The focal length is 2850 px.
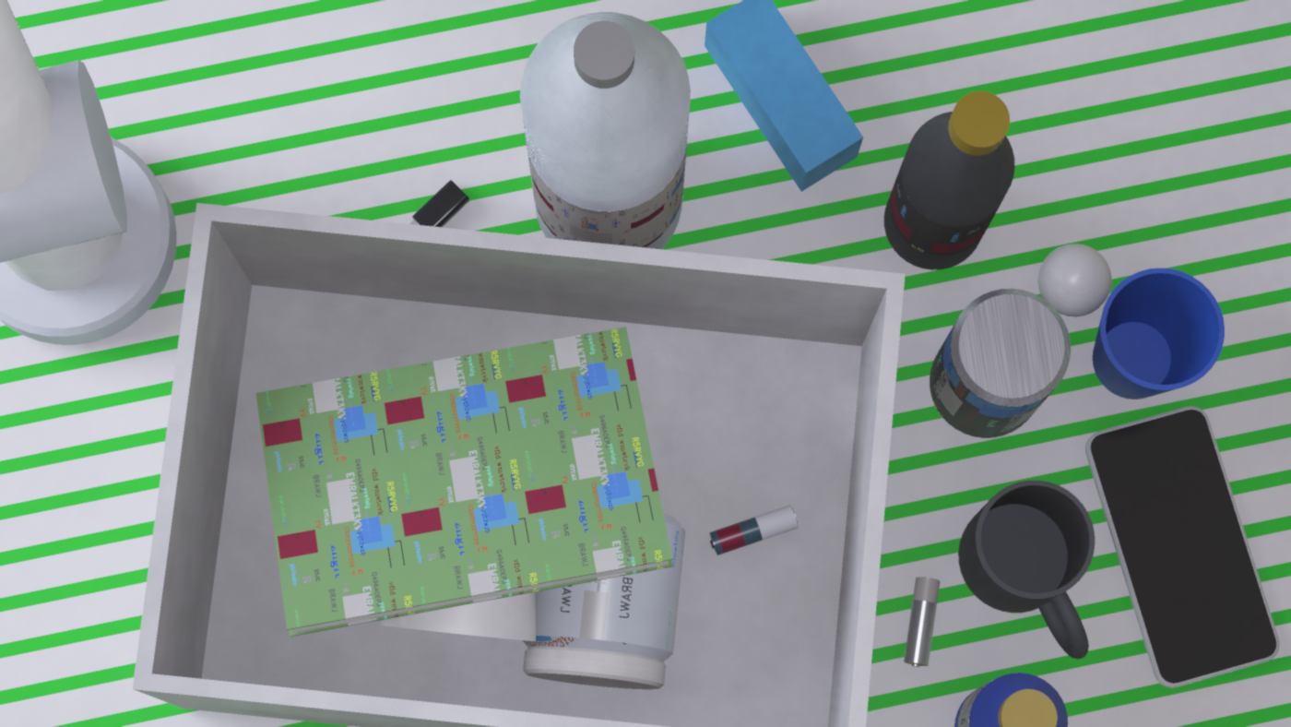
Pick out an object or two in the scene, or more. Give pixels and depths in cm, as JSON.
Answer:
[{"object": "can", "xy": [1000, 363], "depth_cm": 156.2}, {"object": "cup", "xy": [1157, 334], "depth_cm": 168.5}]

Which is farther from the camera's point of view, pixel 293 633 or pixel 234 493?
pixel 234 493

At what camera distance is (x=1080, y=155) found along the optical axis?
1709 millimetres

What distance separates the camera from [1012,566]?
5.447ft

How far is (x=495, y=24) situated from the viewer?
172.1 centimetres

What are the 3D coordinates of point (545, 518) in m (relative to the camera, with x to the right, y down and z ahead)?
(-0.053, 0.082, 1.512)

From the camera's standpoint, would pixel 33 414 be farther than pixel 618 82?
Yes

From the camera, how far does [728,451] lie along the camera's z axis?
1.672 m

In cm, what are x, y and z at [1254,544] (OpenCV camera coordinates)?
(35.6, 10.6, 166.7)

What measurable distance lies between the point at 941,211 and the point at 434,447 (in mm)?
304

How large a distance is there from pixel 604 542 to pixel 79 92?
1.182 ft

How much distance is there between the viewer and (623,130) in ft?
4.726

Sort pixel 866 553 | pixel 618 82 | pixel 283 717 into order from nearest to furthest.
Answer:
pixel 618 82, pixel 866 553, pixel 283 717

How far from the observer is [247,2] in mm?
1723

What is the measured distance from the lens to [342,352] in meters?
1.682

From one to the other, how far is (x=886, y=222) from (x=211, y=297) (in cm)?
40.4

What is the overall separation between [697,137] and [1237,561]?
404 millimetres

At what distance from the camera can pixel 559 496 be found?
1.518 metres
